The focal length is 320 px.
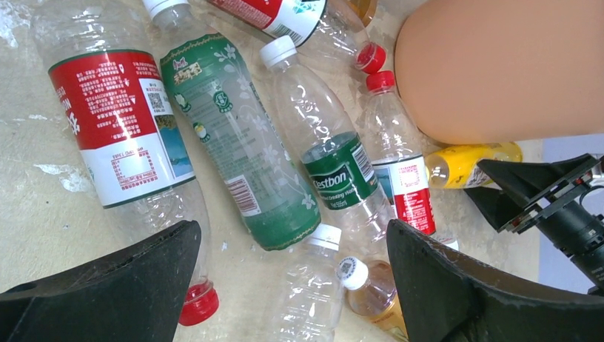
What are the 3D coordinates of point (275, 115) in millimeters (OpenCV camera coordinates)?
(-27, -56, 326)

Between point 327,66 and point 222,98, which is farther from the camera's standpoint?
point 327,66

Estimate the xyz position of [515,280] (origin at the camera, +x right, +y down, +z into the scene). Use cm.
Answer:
(5.4, 2.8, 7.8)

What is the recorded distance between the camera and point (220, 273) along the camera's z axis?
28.5cm

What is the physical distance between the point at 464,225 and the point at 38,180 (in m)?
0.536

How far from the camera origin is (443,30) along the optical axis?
348 millimetres

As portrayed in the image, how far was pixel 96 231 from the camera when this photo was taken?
236 mm

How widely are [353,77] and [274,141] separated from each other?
0.184m

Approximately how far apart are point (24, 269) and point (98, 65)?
0.474ft

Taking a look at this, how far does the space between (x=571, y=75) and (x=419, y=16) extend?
0.188 m

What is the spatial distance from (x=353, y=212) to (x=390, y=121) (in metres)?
0.120

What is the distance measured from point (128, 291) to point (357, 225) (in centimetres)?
24.3

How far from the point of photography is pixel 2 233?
0.208m

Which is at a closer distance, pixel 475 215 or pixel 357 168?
pixel 357 168

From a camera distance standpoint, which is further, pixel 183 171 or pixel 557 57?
pixel 557 57

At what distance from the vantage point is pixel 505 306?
0.060m

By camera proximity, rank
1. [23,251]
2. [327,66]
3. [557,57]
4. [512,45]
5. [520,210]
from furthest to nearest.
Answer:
[520,210] → [327,66] → [512,45] → [557,57] → [23,251]

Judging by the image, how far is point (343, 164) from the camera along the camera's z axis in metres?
0.292

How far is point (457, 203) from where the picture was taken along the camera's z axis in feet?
1.642

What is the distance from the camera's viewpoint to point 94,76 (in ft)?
0.618

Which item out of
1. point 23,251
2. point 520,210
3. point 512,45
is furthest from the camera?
point 520,210

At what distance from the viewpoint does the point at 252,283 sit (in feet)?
0.989

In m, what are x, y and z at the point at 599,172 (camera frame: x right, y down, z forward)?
(0.380, 0.002, 0.395)
